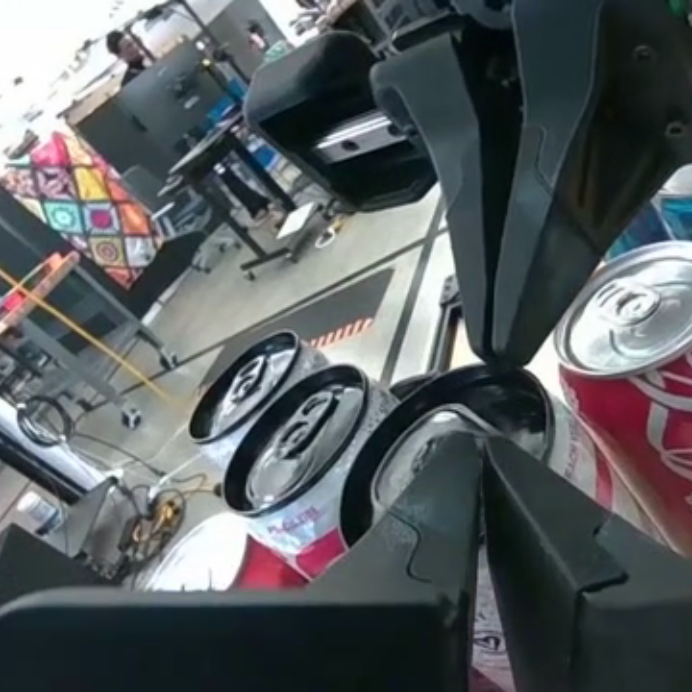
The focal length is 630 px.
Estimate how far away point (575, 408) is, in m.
0.188
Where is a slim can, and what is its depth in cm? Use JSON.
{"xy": [483, 402], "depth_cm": 14.2}
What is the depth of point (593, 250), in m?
0.143
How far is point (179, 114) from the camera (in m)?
3.949
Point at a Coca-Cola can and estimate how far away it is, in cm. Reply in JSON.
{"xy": [295, 454], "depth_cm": 17.1}
